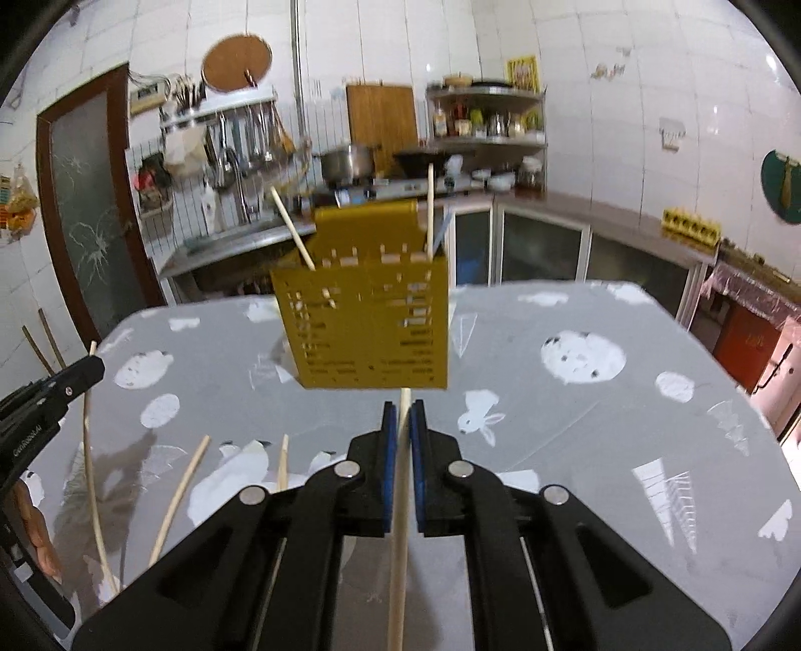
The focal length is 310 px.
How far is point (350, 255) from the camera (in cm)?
31.6
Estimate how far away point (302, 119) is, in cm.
128.1
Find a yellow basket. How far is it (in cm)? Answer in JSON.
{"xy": [365, 322], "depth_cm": 26.9}
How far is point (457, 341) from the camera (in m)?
0.361
